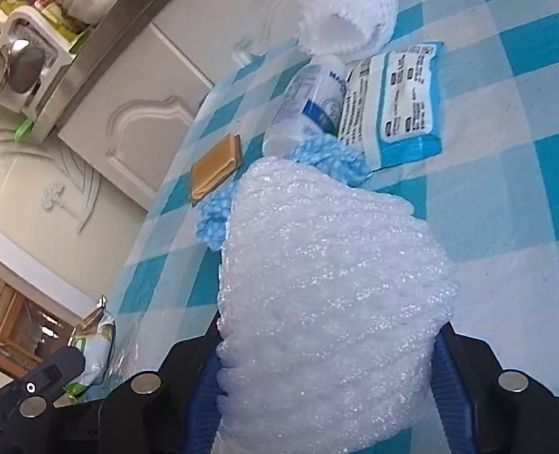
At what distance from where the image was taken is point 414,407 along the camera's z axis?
0.328ft

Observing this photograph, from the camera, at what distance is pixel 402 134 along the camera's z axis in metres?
0.21

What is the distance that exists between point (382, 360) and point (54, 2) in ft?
2.74

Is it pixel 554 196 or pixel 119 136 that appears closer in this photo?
pixel 554 196

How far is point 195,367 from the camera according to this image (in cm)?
9.0

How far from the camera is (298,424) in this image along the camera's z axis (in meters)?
0.09

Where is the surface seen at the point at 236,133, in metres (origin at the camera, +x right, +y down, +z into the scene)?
(-0.044, -0.093, 0.396)

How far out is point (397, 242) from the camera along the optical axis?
11.4cm

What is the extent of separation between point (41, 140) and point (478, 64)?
2.768 feet

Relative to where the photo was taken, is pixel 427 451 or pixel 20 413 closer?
pixel 20 413

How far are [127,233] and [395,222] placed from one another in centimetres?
92.4

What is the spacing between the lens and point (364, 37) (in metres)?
0.28

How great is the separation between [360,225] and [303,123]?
13.9 centimetres

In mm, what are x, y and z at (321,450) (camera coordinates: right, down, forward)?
(9, 57, 91)

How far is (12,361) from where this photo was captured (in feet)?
7.30

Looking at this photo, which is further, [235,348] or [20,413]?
[235,348]

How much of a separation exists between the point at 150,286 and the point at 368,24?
0.27 metres

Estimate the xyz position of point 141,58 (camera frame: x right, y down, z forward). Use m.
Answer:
(-0.222, -0.255, 0.566)

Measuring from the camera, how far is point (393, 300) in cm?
10.2

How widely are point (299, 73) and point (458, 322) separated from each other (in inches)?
7.92

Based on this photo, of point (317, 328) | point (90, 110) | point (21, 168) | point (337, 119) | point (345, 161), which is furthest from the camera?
point (21, 168)

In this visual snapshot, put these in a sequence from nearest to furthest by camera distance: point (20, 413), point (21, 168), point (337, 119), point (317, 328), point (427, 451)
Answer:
point (20, 413), point (317, 328), point (427, 451), point (337, 119), point (21, 168)

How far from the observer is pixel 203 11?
1.580ft
